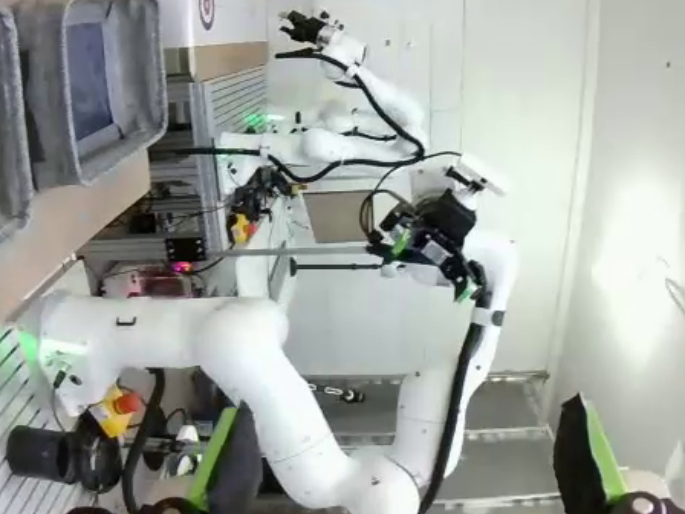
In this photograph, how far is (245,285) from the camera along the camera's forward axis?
2031mm

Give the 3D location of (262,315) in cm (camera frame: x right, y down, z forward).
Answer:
(-11.6, 8.4, 79.3)

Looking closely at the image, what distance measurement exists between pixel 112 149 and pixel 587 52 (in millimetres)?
3171

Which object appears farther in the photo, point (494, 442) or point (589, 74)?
point (494, 442)

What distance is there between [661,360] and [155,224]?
246.8 cm

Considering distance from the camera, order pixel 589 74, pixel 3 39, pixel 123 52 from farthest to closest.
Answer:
pixel 589 74 → pixel 123 52 → pixel 3 39

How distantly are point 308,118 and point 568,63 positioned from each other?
169.6cm

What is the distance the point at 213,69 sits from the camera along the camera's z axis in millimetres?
1810

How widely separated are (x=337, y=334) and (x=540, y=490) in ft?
5.817

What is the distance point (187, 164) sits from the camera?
1833 millimetres

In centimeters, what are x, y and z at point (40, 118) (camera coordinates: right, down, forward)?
(-33.7, -15.4, 54.2)

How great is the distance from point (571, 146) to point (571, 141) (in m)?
0.030

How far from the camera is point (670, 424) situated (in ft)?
7.010

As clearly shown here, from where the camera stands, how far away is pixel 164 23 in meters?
1.559

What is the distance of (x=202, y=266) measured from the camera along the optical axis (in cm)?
236.9

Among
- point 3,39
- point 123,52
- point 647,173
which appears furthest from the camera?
point 647,173

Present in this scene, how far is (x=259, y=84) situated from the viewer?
247.4cm

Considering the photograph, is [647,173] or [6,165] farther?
[647,173]

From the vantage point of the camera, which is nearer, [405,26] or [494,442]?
[405,26]

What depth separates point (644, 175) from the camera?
8.254ft

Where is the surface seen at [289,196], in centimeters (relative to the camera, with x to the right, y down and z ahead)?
(-27.4, -31.2, 285.5)

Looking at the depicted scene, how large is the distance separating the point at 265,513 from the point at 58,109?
3226 millimetres

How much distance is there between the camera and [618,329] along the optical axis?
9.223ft
